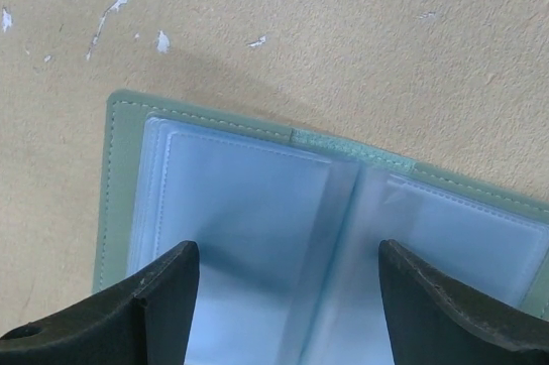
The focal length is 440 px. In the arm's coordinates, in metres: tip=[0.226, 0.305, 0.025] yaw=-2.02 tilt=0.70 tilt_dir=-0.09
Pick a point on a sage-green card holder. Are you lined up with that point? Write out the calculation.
Sage-green card holder: at (286, 197)
Spot straight below the gripper: (298, 238)
Offset right in the image ≈ -0.004 m
Offset up in the image ≈ 0.016 m
Image right, in the arm's axes = (cos(yaw), sin(yaw)) = (cos(-2.02), sin(-2.02)) = (-0.434, -0.901)
Image up, in the arm's axes = (-sin(yaw), cos(yaw)) = (0.901, -0.434)
Move = offset right × image right + offset up × image up = -0.004 × (-0.434, -0.901) + 0.016 × (0.901, -0.434) = (0.016, -0.003) m
New position = tip + move = (0.226, 0.305) + (0.016, -0.003) = (0.242, 0.302) m
Distance to move = √(0.016² + (-0.003)²) = 0.016 m
Lined up (within 0.02 m)? 0.016 < 0.02, so yes
